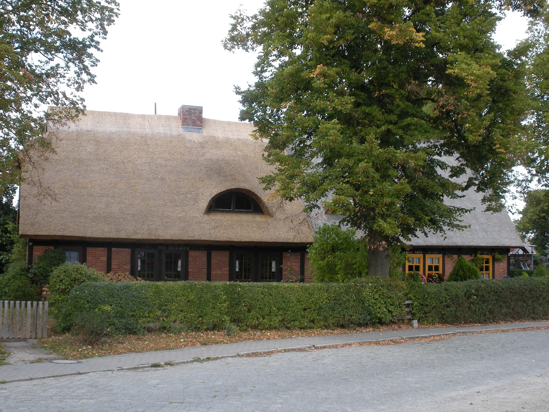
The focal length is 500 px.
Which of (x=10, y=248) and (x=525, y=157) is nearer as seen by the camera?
(x=525, y=157)

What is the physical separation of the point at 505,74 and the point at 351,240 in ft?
23.5

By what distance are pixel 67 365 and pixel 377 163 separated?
354 inches

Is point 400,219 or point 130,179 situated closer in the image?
point 400,219

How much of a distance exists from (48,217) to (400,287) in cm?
1211

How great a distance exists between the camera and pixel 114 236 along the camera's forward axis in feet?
57.9

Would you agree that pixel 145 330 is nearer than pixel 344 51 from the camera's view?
Yes

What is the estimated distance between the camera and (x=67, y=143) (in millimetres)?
20438

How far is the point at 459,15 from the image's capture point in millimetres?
14070

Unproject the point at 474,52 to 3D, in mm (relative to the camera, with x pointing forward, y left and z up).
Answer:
(14469, -5808, 4468)

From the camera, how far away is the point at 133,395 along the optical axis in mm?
7402

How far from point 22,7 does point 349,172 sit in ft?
32.3

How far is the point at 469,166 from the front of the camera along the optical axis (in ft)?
51.1

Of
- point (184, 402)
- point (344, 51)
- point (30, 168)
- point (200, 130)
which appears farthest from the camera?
point (200, 130)

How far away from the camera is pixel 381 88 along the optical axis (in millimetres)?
15141

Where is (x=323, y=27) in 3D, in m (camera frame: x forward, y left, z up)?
(13.22, -1.29, 4.74)

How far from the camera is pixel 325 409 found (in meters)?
6.94

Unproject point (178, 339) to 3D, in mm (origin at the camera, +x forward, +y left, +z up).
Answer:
(12141, 2337, -3259)

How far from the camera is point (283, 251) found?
71.3ft

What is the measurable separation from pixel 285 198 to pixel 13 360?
813cm

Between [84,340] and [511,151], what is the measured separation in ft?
41.0

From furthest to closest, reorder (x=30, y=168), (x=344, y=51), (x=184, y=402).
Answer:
(x=30, y=168) > (x=344, y=51) > (x=184, y=402)

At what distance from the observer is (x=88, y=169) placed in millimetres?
19625
